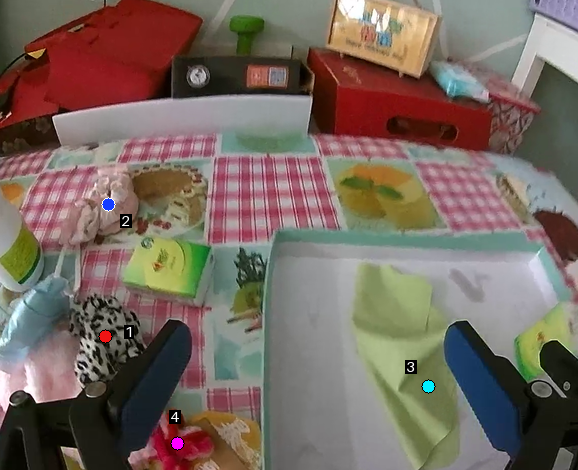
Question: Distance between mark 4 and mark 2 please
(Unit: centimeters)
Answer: 21.0 cm

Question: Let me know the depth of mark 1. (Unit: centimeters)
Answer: 15.7 cm

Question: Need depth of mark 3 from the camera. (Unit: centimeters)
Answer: 17.8 cm

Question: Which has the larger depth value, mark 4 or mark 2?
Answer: Mark 2

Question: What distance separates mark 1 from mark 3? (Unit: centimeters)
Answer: 20.8 cm

